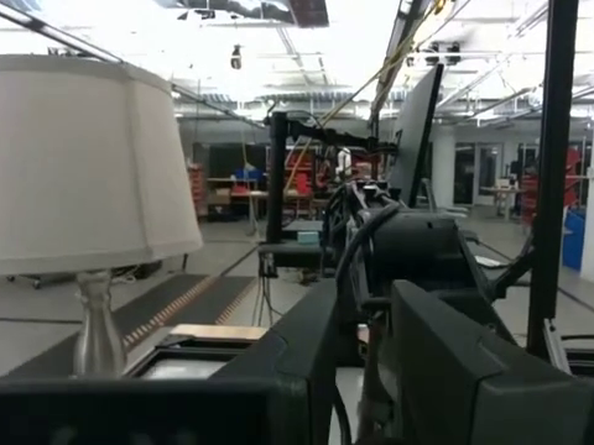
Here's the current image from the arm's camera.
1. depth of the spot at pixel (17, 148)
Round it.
0.38 meters
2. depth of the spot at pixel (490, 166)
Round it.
5.21 meters
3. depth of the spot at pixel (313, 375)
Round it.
0.06 meters
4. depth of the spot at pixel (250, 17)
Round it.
4.70 meters
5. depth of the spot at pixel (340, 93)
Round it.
5.62 meters
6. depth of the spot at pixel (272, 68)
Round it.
5.55 meters
